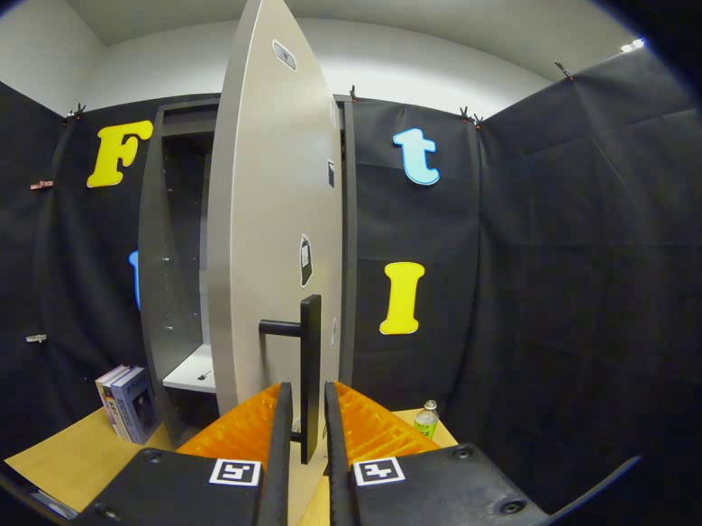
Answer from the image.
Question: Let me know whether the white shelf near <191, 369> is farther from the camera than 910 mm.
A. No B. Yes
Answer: A. No

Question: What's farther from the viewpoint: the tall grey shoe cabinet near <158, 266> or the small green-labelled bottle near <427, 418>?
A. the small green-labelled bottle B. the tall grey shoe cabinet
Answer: A. the small green-labelled bottle

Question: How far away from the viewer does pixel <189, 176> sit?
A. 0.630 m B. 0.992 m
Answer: A. 0.630 m

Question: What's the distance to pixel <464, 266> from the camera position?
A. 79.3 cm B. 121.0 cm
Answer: B. 121.0 cm

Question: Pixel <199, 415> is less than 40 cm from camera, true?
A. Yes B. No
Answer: B. No

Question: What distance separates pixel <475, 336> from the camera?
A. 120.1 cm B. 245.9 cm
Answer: A. 120.1 cm

